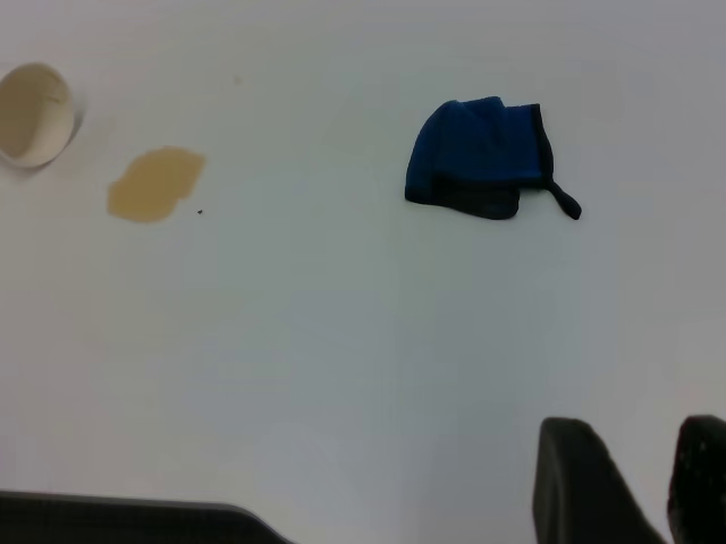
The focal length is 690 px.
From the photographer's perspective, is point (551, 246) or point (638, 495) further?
point (551, 246)

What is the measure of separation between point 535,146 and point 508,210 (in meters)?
0.071

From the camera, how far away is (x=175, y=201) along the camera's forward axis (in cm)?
61.1

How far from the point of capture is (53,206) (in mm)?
612

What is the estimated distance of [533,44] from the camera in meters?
0.708

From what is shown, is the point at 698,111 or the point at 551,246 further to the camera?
the point at 698,111

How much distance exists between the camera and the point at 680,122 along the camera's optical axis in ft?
2.117

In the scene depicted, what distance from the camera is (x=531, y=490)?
46.8cm

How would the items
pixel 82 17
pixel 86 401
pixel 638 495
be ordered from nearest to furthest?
pixel 638 495 → pixel 86 401 → pixel 82 17

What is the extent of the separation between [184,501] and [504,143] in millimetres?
397

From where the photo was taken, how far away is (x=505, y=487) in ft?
1.539

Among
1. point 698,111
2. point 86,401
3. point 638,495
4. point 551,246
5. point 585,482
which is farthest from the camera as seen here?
point 698,111

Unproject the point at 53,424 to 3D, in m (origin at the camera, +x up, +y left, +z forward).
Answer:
(-0.106, 0.219, 0.503)

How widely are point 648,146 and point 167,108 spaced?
0.452m

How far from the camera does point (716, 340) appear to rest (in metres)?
0.525

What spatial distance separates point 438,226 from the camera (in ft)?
1.933

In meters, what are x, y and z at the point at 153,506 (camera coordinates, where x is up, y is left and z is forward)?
(-0.154, 0.137, 0.468)

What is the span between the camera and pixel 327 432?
0.494m

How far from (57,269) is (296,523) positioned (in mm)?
292

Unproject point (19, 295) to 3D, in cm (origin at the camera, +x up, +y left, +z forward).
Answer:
(-1.4, 27.2, 56.3)

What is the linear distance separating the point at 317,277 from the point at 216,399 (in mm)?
128

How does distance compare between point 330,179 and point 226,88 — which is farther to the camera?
point 226,88

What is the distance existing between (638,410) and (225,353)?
306mm
